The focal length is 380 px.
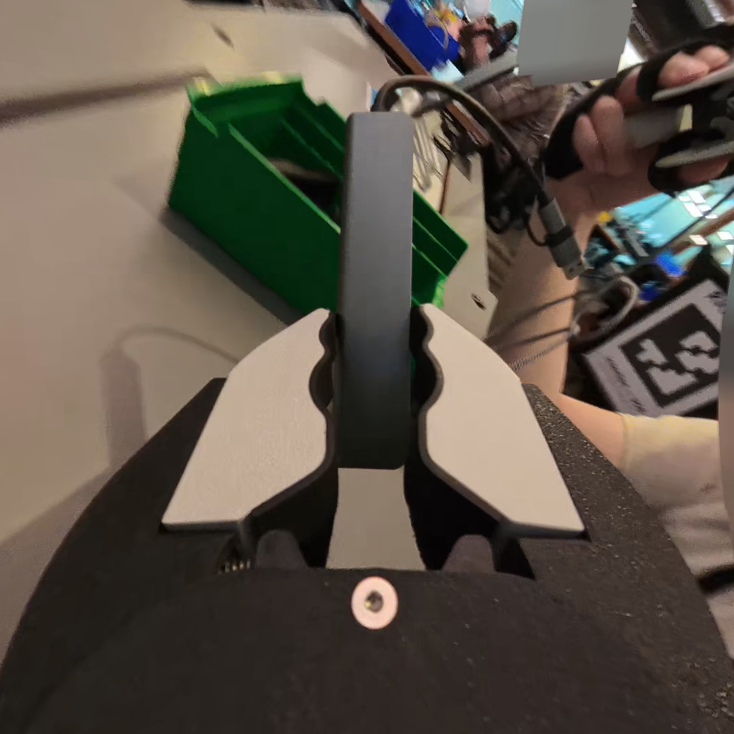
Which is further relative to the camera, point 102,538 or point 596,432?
point 596,432

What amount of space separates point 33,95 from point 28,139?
0.178 ft

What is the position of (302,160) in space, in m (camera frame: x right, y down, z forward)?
(-0.079, -0.259, 0.453)

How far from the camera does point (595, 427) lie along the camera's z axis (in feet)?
1.345

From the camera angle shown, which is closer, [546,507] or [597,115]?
[546,507]

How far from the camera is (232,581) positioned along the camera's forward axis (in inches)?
2.14

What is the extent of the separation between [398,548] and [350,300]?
0.807ft

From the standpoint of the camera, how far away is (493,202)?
2.018 m

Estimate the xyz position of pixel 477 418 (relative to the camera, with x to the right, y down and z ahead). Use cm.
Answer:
(2.4, 1.1, 8.3)

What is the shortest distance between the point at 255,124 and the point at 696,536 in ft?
1.953

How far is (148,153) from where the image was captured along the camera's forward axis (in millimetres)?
343

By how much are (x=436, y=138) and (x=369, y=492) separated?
131.5 cm

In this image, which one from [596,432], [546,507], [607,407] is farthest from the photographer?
[607,407]

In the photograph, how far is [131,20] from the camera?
1.395 feet

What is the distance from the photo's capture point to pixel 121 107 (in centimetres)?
35.0

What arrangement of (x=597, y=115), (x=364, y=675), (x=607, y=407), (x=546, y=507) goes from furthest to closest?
(x=607, y=407), (x=597, y=115), (x=546, y=507), (x=364, y=675)

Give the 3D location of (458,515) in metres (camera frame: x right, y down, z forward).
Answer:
(0.017, 0.026, 0.069)

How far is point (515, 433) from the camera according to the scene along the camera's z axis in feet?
0.262

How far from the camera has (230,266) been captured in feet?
1.127

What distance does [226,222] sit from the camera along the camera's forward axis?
0.320 metres

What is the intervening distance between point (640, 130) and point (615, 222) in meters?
5.340

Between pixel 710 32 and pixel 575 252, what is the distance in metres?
0.137
